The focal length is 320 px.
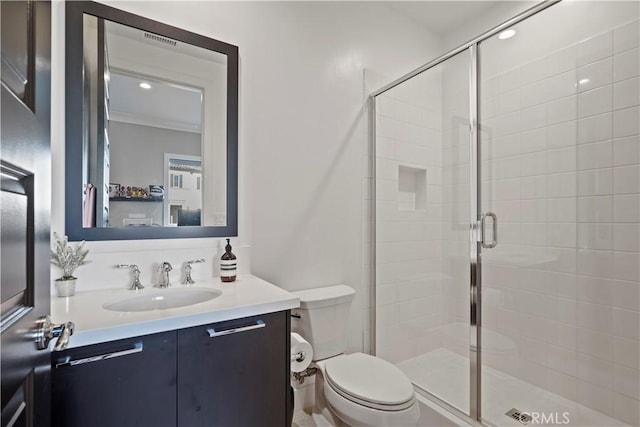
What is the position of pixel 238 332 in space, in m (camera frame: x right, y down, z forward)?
(-0.28, 0.41, 1.09)

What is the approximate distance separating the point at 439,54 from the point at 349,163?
1.35m

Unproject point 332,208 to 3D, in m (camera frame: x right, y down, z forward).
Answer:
(0.08, -0.03, 1.98)

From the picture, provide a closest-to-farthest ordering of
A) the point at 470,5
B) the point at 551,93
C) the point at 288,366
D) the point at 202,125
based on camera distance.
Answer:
1. the point at 288,366
2. the point at 202,125
3. the point at 551,93
4. the point at 470,5

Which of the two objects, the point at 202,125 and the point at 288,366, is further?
the point at 202,125

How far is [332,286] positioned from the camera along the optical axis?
1.95 meters

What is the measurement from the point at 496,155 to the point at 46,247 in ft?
7.19

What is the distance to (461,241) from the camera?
2045mm

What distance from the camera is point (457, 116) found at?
206 cm

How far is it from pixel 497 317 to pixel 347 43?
1.98 meters

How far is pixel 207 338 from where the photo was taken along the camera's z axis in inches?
40.7

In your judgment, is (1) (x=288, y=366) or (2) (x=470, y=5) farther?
(2) (x=470, y=5)

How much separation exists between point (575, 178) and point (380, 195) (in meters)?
1.08

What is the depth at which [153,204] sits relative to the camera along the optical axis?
144cm

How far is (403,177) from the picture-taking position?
2.26m

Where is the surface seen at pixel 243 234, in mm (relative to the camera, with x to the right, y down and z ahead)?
(-398, 109, 1660)

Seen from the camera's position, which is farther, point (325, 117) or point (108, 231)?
point (325, 117)

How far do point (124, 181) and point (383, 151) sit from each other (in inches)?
60.8

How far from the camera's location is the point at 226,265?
146 cm

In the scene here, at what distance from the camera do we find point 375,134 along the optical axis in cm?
218

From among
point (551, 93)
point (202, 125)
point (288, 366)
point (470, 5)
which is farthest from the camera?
point (470, 5)

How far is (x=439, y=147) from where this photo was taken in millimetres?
2221

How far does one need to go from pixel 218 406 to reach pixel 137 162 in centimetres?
104
